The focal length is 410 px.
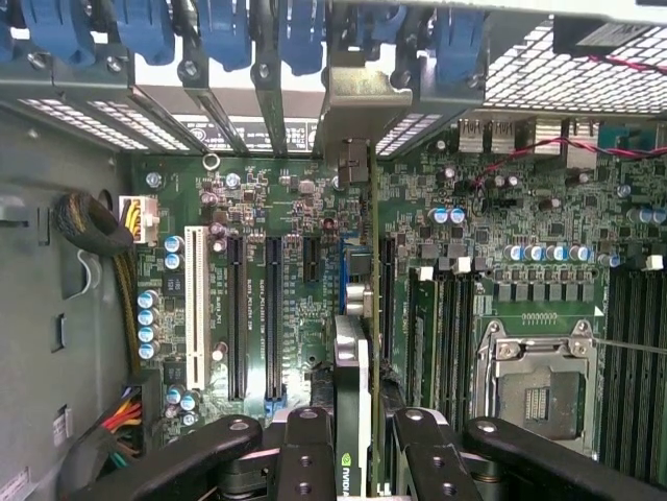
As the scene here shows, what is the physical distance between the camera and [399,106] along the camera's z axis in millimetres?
125

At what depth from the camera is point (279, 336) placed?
0.230 metres

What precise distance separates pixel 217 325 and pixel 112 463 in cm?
8.0

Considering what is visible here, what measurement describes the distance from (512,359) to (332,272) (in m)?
0.118

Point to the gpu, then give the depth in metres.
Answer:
[352, 386], 0.137 metres

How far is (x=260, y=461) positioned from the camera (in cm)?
9.2

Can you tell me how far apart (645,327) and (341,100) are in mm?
244

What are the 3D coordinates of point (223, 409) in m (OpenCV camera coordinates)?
(-0.061, 0.087, 0.230)

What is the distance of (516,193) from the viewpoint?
237mm

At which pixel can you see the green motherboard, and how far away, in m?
(282, 209), 0.226 m

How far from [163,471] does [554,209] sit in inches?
9.36

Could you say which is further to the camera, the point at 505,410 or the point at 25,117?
the point at 505,410

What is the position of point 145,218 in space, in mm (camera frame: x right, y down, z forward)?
(-92, -18, 201)

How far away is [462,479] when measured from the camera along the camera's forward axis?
7.6 cm

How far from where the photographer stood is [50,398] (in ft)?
0.520

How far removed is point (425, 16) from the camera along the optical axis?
0.362 ft

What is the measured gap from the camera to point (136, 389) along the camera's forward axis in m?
0.201

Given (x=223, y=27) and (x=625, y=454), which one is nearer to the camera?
(x=223, y=27)
